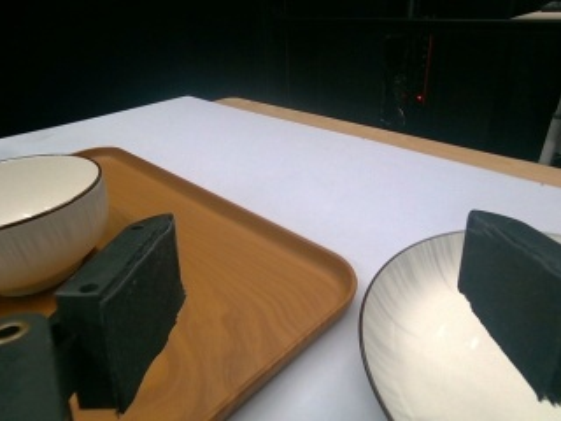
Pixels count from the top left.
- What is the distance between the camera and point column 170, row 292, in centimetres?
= 8.9
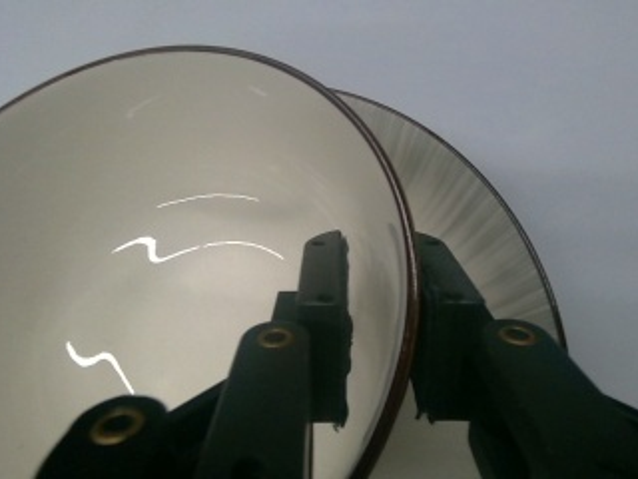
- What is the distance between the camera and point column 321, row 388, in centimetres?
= 7.4
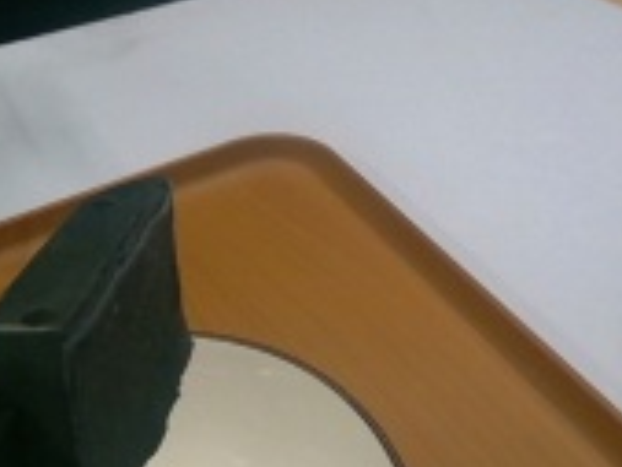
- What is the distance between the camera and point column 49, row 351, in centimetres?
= 7.1
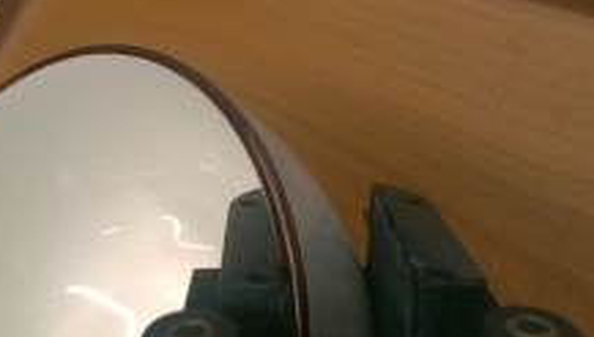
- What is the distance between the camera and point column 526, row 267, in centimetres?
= 14.7
